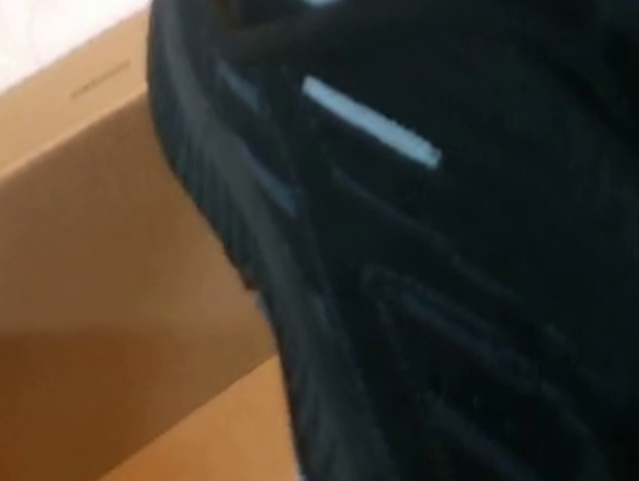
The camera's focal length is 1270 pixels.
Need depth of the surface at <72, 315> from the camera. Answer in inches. 16.2
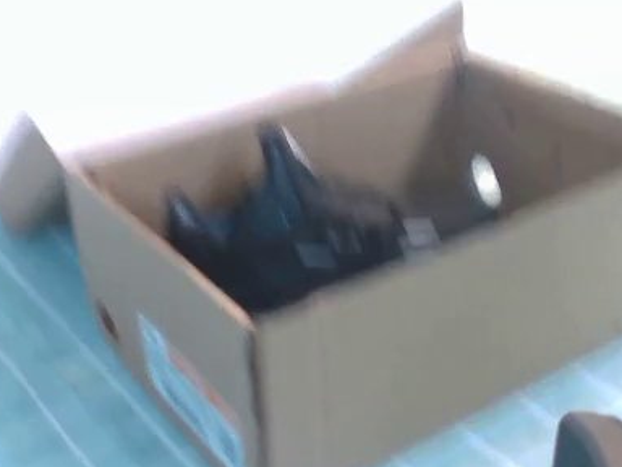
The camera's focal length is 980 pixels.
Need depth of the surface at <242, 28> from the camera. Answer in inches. 32.5
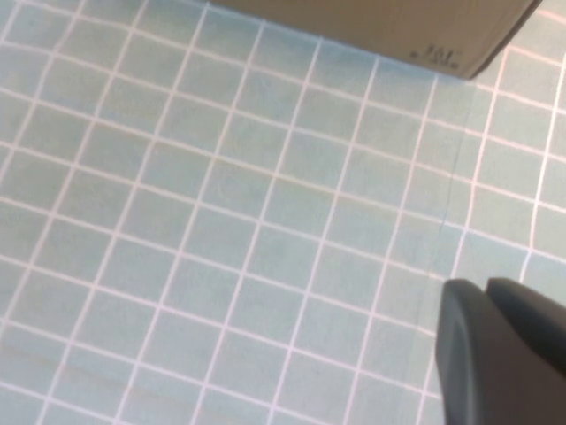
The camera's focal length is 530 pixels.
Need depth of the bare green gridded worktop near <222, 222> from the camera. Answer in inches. 15.6
